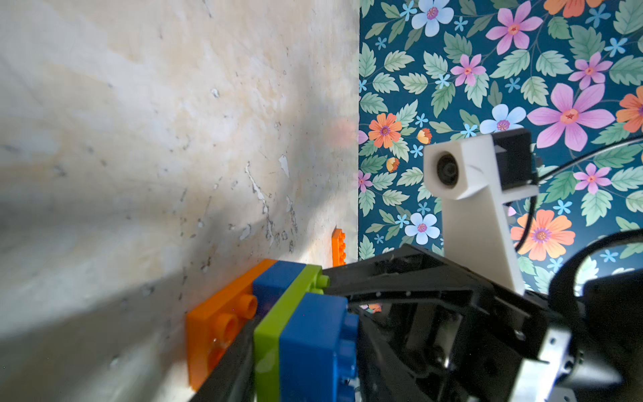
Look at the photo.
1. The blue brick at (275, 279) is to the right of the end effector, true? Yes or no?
no
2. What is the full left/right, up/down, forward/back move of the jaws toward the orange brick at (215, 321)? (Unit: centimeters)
Go 3.9 centimetres to the left, 0.6 centimetres up and 0.1 centimetres back.
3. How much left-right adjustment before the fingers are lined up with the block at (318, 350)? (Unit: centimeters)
0.2 centimetres to the right, more or less.
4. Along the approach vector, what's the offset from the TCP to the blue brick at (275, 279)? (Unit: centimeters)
Roughly 2.6 centimetres ahead of the tips.
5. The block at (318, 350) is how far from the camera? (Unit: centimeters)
Looks like 7.0 centimetres.
